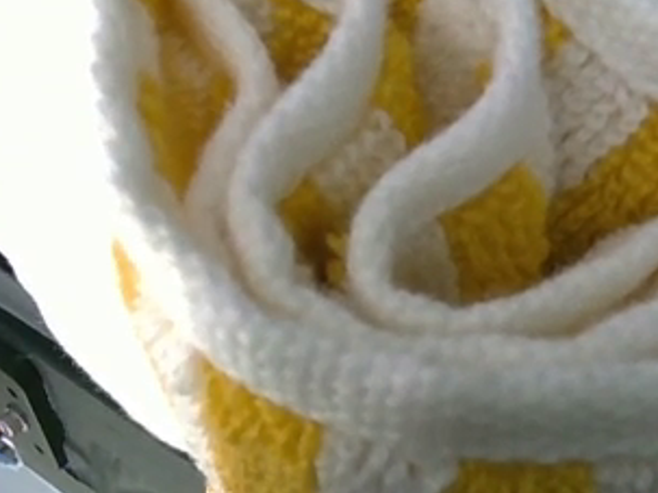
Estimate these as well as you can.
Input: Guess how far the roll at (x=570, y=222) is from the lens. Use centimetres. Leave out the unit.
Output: 7.2
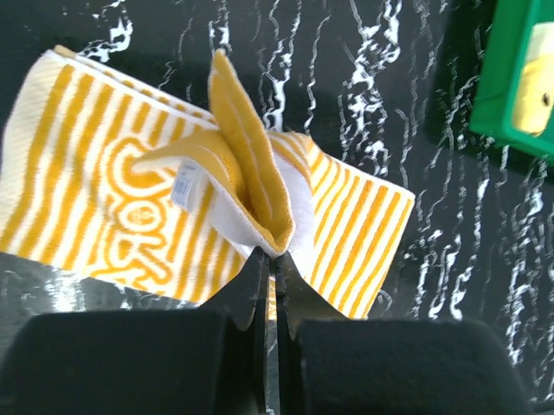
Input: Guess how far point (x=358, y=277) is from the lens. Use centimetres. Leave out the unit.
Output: 39.1
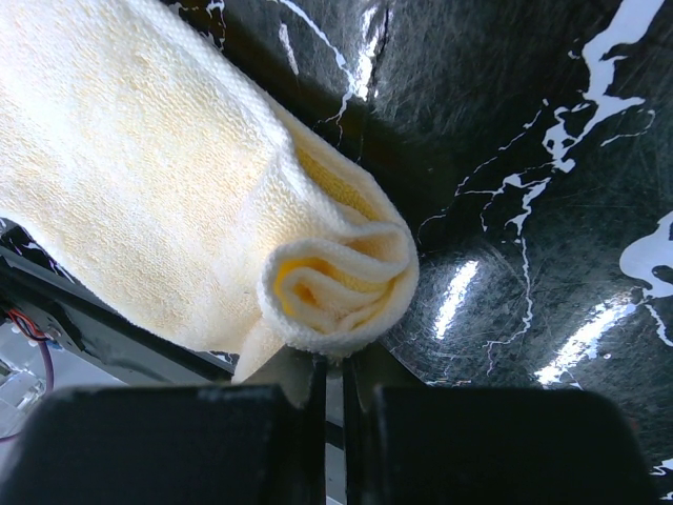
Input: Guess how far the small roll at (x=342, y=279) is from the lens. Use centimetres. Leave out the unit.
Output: 10.7
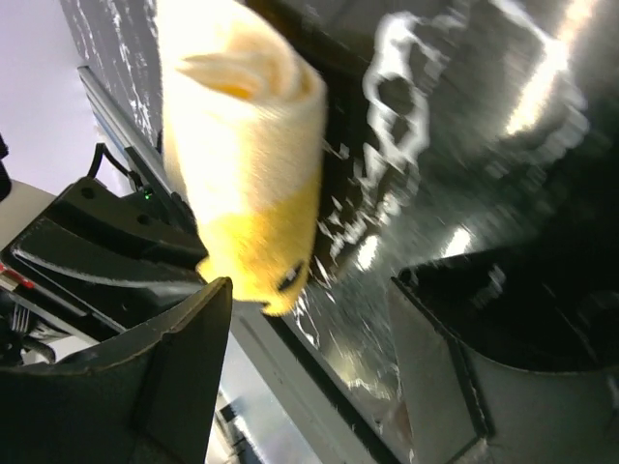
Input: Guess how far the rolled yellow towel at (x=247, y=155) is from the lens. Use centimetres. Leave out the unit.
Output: 12.8
